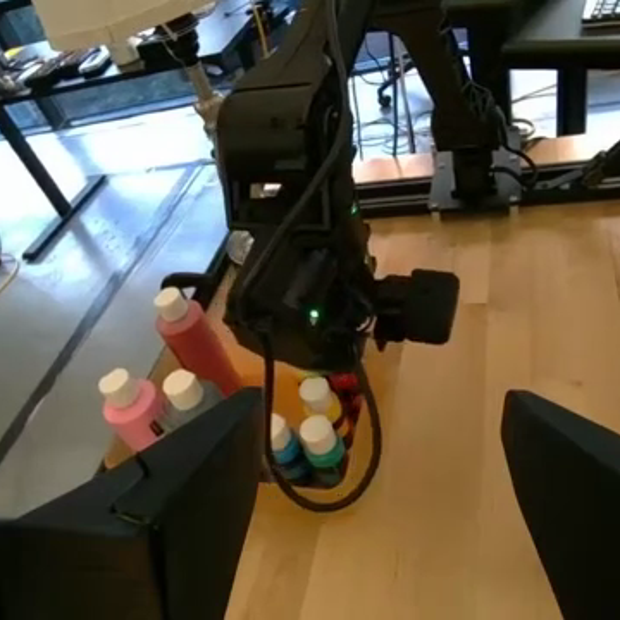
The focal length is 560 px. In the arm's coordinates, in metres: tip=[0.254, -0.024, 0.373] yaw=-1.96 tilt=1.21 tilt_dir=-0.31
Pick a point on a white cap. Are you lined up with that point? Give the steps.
White cap: at (181, 386)
Spot straight below the gripper: below the picture
Gap right in the picture ≈ -0.183 m
Gap up in the picture ≈ 0.234 m
Picture right, in the arm's axes = (cos(yaw), sin(yaw)) = (cos(-1.96), sin(-1.96)) = (-0.379, -0.925)
Picture up, in the arm's axes = (-sin(yaw), cos(yaw)) = (0.925, -0.379)
Move = gap right × picture right + gap up × picture up = -0.183 × (-0.379, -0.925) + 0.234 × (0.925, -0.379) = (0.286, 0.081) m
Target = tip + move = (0.254, -0.024) + (0.286, 0.081) = (0.540, 0.057) m
Length of the move = √(0.286² + 0.081²) = 0.297 m
Lined up (within 0.02 m)? 0.297 ≥ 0.02, so no
